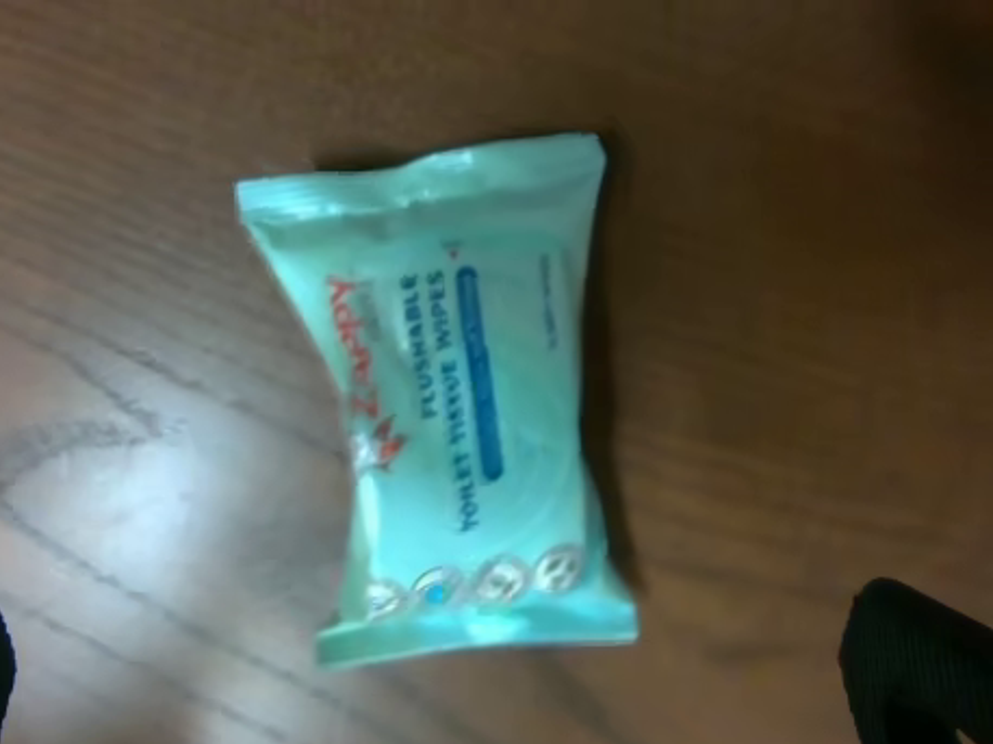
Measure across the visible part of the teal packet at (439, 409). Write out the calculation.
Actual span ≈ 12.2 cm
Opposite edges: (419, 159), (459, 648)
Span in pixels = √((459 − 419)² + (648 − 159)²) = 491 px
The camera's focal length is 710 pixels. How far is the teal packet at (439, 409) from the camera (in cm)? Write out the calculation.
Depth = focal length × actual span ÷ span in pixels = 710 × 12.2 ÷ 491 = 17.6 cm
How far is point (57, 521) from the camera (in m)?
0.211
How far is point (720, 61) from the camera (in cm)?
18.0
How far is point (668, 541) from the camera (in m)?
0.201
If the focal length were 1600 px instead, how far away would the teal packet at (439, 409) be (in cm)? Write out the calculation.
Depth = focal length × actual span ÷ span in pixels = 1600 × 12.2 ÷ 491 = 39.8 cm
